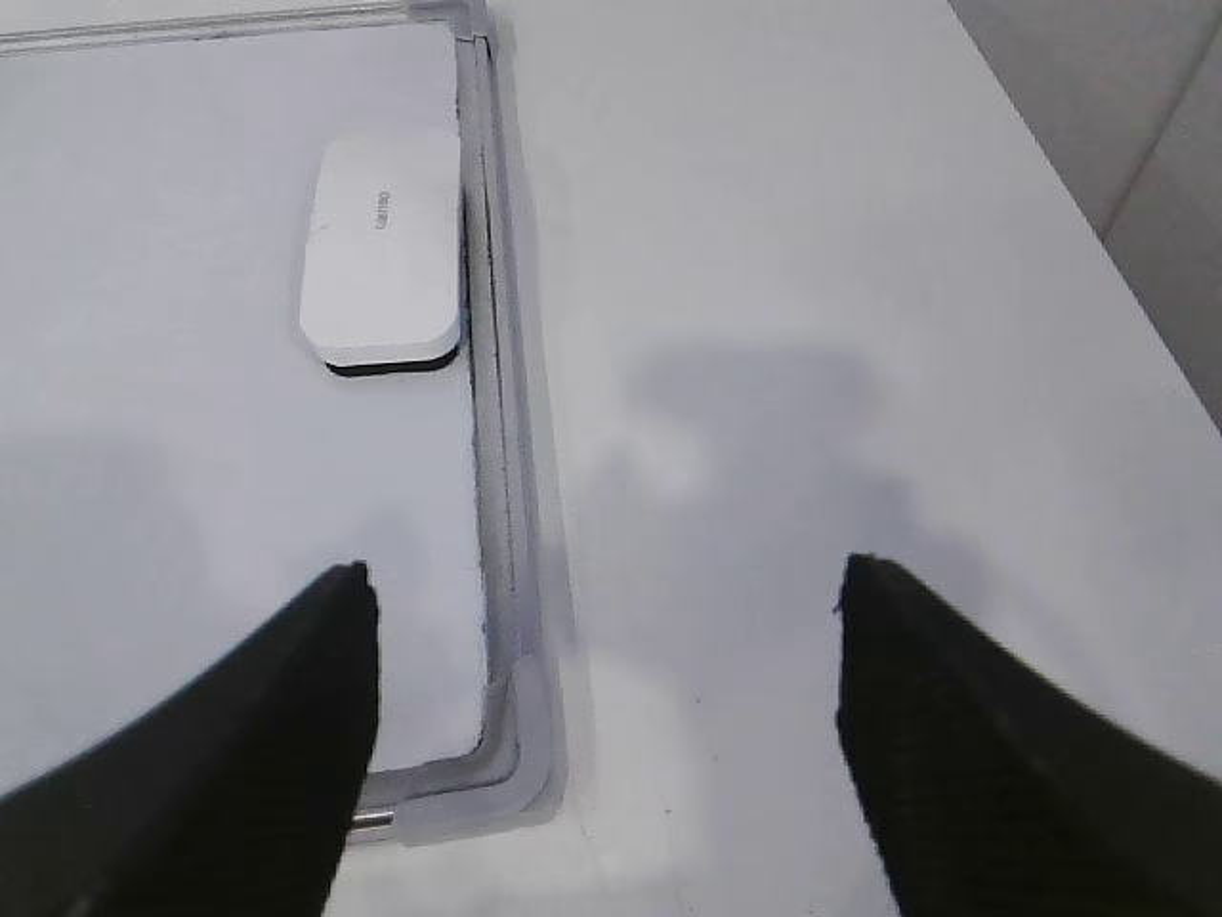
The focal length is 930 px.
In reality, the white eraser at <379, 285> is 0.061 meters wide.
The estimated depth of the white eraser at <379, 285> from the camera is 0.372 meters.
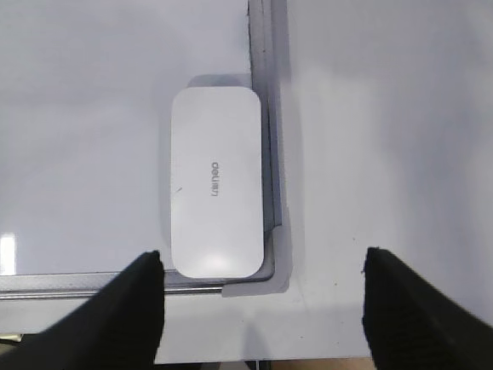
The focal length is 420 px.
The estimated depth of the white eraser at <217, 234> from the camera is 0.273 meters.
